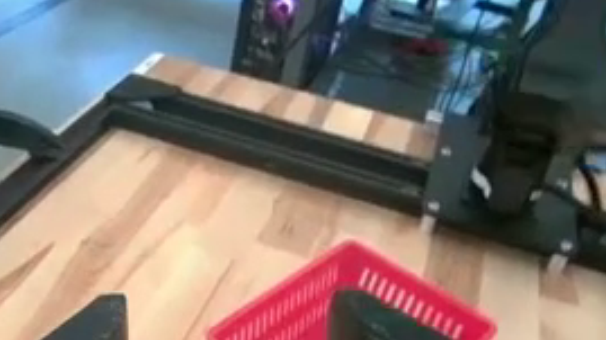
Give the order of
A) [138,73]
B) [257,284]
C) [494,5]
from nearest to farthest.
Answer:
[257,284], [138,73], [494,5]

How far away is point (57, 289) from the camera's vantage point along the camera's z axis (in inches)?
19.52

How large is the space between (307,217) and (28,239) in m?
0.237

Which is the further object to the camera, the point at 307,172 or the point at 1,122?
the point at 307,172

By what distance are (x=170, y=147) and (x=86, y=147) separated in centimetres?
8.0

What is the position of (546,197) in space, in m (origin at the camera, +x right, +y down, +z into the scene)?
(0.207, 0.025, 0.684)

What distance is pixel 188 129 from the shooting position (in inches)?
27.45

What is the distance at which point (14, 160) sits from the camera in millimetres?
613

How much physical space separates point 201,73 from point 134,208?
0.937 ft

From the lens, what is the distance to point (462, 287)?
1.957 feet

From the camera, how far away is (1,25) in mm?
2944

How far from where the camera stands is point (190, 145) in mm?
695

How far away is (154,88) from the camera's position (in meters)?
0.744

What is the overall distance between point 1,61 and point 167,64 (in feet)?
6.877

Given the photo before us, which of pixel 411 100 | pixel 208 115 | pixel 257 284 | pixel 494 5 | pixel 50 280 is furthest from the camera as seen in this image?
pixel 494 5

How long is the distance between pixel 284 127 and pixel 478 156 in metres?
0.184

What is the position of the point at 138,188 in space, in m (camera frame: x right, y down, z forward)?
(-0.144, 0.016, 0.625)

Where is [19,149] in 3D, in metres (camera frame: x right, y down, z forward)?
(-0.255, -0.019, 0.625)

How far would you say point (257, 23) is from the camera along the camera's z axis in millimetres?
2523

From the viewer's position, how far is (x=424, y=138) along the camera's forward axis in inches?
31.06

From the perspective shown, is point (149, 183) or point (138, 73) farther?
point (138, 73)
